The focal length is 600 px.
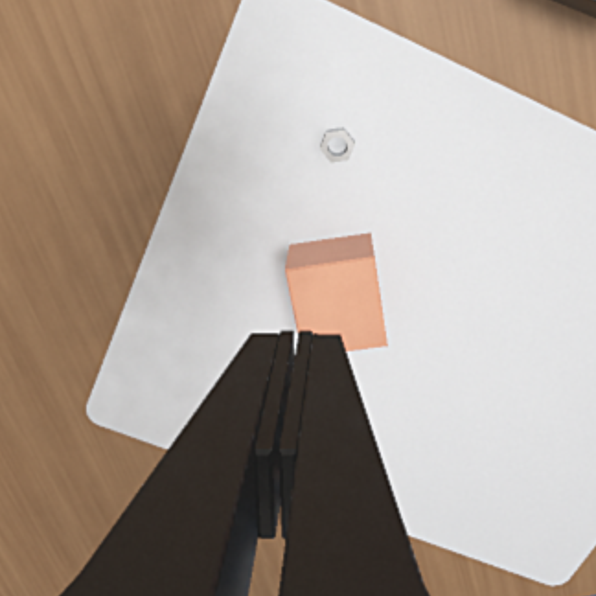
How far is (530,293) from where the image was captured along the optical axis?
0.342 meters

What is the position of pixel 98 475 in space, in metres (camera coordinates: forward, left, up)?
(0.423, 0.129, -0.113)

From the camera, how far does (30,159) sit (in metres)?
0.325

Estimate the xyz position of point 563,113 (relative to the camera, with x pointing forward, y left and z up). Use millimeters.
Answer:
(296, -140, 97)

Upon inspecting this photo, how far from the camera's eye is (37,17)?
0.955 ft

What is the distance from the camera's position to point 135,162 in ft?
1.059

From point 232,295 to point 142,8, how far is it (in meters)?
0.161

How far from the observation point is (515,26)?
278 millimetres

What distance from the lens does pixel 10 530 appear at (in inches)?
17.67

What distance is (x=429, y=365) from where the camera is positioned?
368mm

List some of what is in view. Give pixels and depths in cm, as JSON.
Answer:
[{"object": "block", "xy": [337, 289], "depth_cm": 30.8}, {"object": "nut", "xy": [337, 155], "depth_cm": 30.5}]

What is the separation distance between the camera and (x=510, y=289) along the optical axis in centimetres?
34.2
